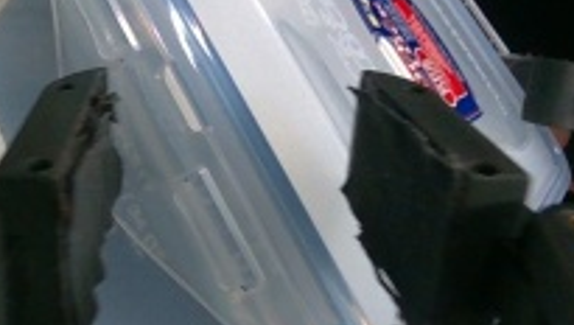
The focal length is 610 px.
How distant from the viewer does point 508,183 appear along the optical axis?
0.245 ft

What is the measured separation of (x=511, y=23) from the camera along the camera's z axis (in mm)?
1084

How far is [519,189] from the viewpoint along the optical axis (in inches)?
2.97

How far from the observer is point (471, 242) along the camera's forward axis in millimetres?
77

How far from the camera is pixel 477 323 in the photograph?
3.25 inches

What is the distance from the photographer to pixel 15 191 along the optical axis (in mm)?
70

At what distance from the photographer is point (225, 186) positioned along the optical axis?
0.318 feet

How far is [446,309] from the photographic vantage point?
81 millimetres

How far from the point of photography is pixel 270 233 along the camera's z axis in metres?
0.097
